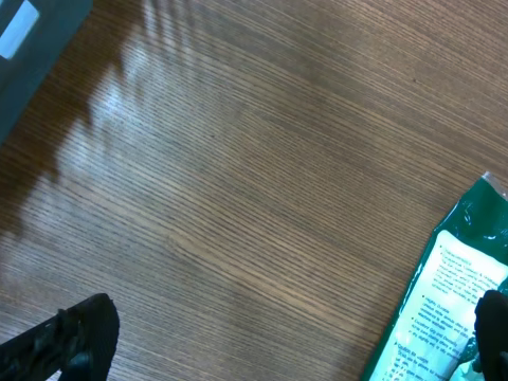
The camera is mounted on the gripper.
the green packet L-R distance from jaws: Right: 5 inches
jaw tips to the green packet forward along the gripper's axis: 5 inches
